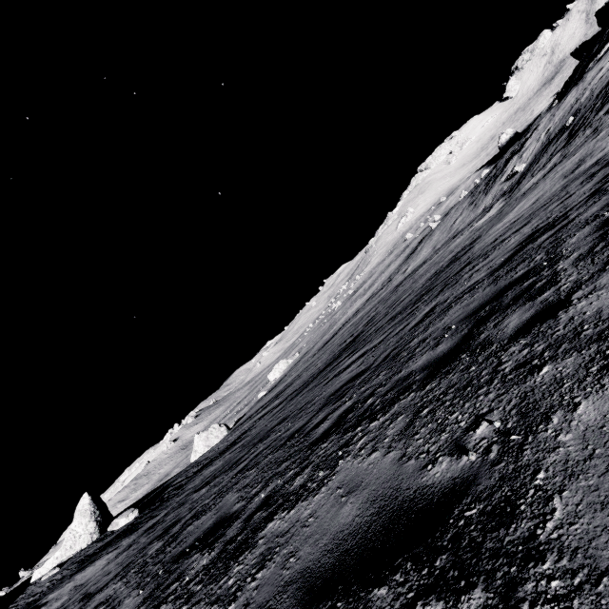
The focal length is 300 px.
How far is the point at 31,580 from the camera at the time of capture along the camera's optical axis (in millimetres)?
14000

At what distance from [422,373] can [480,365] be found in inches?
43.8

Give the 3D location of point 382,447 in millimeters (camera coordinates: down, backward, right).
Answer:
(1340, -2850, 726)

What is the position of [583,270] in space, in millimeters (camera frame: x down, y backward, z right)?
(-345, -3105, 2848)

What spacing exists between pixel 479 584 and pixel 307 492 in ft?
7.63

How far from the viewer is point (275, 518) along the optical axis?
3273 millimetres

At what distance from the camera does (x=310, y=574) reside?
2.01m

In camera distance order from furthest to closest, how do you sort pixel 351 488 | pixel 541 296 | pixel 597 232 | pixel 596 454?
pixel 597 232 > pixel 541 296 > pixel 351 488 > pixel 596 454

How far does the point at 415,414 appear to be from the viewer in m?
2.96

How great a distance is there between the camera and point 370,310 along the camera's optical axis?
1207 inches

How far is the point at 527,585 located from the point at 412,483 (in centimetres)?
100

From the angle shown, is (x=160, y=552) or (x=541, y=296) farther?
(x=160, y=552)

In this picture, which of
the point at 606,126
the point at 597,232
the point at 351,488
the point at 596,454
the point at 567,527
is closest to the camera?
the point at 567,527

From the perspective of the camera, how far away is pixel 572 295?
2.78 meters

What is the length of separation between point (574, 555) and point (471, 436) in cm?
99

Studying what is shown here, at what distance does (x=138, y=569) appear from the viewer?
611 cm

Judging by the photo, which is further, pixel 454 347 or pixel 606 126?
pixel 606 126

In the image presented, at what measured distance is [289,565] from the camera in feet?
7.47

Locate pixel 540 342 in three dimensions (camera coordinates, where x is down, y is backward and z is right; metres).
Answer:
(0.30, -2.44, 1.89)

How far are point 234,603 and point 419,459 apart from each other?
1848 mm

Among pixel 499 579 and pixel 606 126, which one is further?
pixel 606 126

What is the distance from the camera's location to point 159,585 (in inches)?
165

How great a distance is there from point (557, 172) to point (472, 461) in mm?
17387
